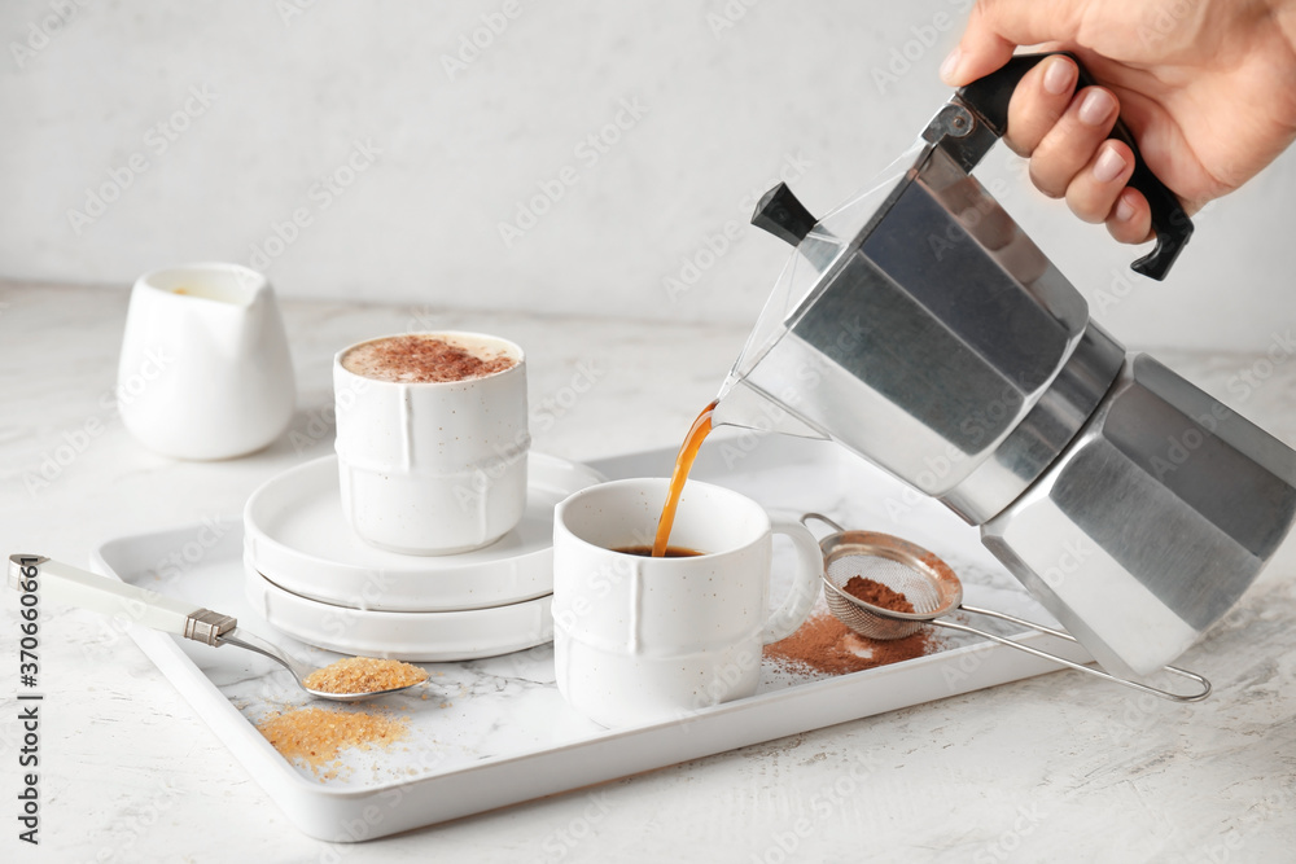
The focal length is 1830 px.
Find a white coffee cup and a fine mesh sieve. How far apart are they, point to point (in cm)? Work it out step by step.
White coffee cup: pixel (668, 600), depth ~ 60.2 cm
Fine mesh sieve: pixel (929, 599), depth ~ 71.3 cm
Difference across the image ~ 10.4 cm
Depth difference = 71.3 - 60.2 = 11.1 cm
Straight-line distance = sqrt(difference across the image**2 + depth difference**2) = sqrt(10.4**2 + 11.1**2) = 15.2 cm
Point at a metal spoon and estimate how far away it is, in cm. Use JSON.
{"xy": [153, 613], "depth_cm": 64.5}
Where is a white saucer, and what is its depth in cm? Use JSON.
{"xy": [394, 578], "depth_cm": 66.1}
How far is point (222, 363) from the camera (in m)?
0.853
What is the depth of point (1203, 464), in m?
0.614
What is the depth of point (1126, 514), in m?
0.610
